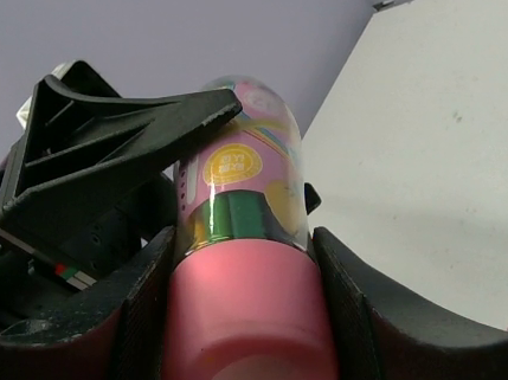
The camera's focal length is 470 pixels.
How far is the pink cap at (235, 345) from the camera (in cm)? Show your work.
True size: about 3.6 cm
Opposite edges: (165, 345), (333, 345)
Size in pixels = 333 - 165 = 168 px
Depth = focal length * true size / size in pixels = 470 * 3.6 / 168 = 10.1 cm
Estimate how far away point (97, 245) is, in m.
0.184
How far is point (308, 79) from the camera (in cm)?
84.3
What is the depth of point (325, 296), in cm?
11.4
